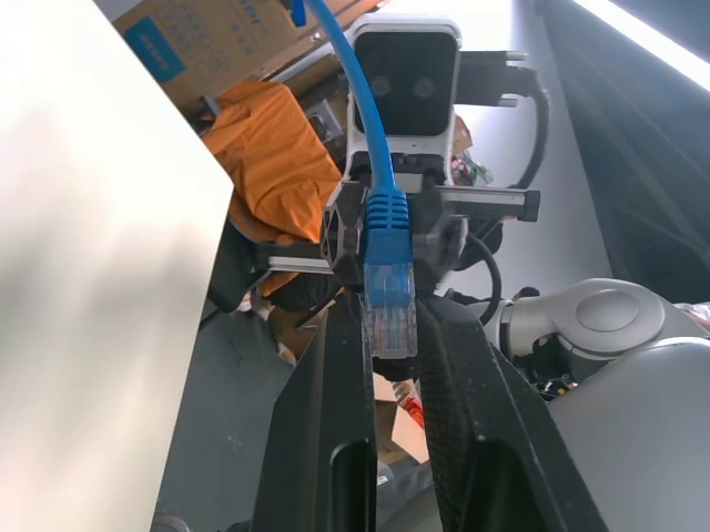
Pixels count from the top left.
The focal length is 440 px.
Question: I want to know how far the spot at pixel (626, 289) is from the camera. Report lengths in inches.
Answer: 11.8

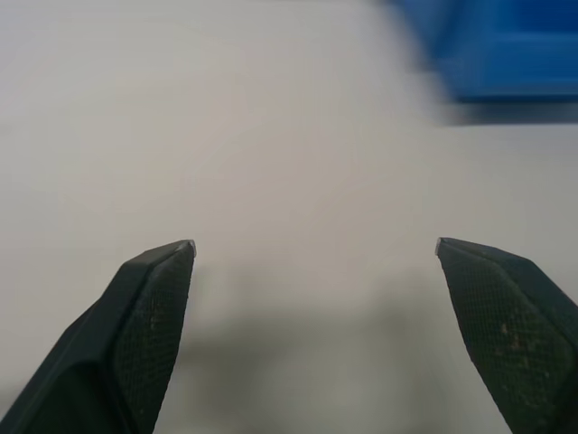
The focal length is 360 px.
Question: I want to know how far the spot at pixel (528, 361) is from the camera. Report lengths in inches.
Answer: 2.5

